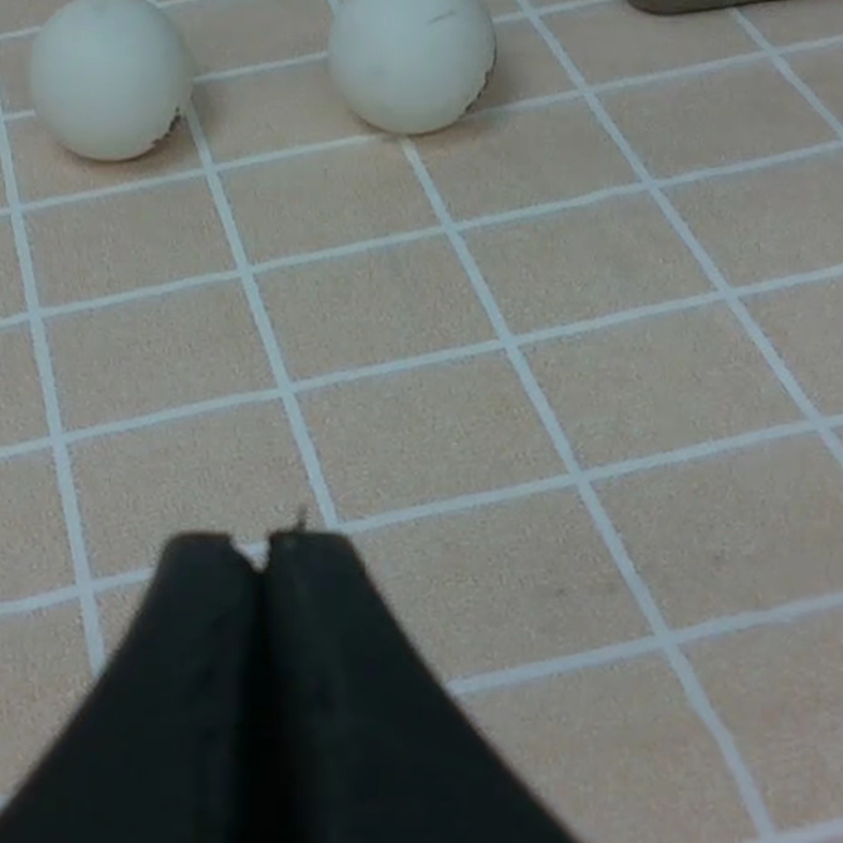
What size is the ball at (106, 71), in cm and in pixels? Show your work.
True size ≈ 3.8 cm
Edge pixels: (52, 17), (168, 134)
Apparent size = √((168 − 52)² + (134 − 17)²) = 165 px
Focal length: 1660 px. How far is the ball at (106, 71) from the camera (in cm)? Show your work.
Distance from the camera = focal length × true size ÷ apparent size = 1660 × 3.8 ÷ 165 = 38.2 cm
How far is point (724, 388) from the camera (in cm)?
32.3
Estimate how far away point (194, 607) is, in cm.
10.2
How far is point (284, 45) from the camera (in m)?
0.43
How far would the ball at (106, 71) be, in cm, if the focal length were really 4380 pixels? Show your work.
Distance from the camera = focal length × true size ÷ apparent size = 4380 × 3.8 ÷ 165 = 100.9 cm
